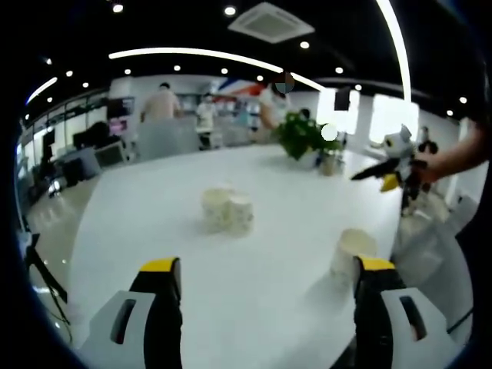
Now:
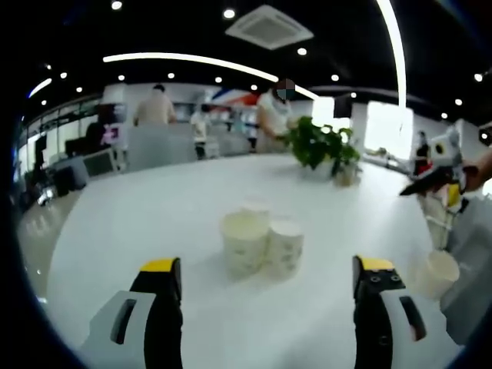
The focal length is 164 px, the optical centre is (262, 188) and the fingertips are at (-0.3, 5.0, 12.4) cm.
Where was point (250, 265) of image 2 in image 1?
[218, 223]
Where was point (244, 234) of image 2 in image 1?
[213, 202]
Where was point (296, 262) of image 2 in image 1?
[248, 224]
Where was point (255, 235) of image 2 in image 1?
[220, 202]
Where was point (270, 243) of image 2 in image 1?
[229, 208]
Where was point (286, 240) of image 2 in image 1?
[238, 206]
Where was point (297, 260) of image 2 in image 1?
[249, 222]
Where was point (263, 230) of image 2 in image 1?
[225, 200]
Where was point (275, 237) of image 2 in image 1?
[231, 204]
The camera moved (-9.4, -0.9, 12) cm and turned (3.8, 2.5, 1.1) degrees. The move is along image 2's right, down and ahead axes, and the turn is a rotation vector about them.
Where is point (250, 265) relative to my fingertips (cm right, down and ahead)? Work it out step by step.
Match in image 1: (218, 223)
Lens distortion: small
Without the rotation = (218, 223) rotated by (-3.8, -2.5, -1.1) degrees = (210, 236)
Disparity in x = 210 - 250 = -40 px
Pixels from centre = 210 - 262 = -52 px
Depth = (focal length * move right - pixels from centre * move ahead) / disparity = (164 * (-9.4) - (-52) * 12) / (-40) = (-1541.6 - (-624)) / (-40) = -917.6 / (-40) = 22.9 cm
Right of the camera: about -1.8 cm
Down from the camera: about 11.6 cm
Offset = (right, down, depth) - fingertips = (-1.8, 11.6, 22.9) - (-0.3, 5.0, 12.4) = (-1.5, 6.6, 10.5) cm
Between the fingers? no
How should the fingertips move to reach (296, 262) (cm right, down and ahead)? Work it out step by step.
Match in image 1: (248, 224)
Lens distortion: small
Without the rotation = (248, 224) rotated by (-3.8, -2.5, -1.1) degrees = (241, 236)
Disparity in x = 241 - 296 = -55 px
Pixels from centre = 241 - 262 = -21 px
Depth = (focal length * move right - pixels from centre * move ahead) / disparity = (164 * (-9.4) - (-21) * 12) / (-55) = (-1541.6 - (-252)) / (-55) = -1289.6 / (-55) = 23.4 cm
Right of the camera: about 5.3 cm
Down from the camera: about 11.5 cm
Offset = (right, down, depth) - fingertips = (5.3, 11.5, 23.4) - (-0.3, 5.0, 12.4) = (5.6, 6.5, 11.0) cm
Between the fingers? no
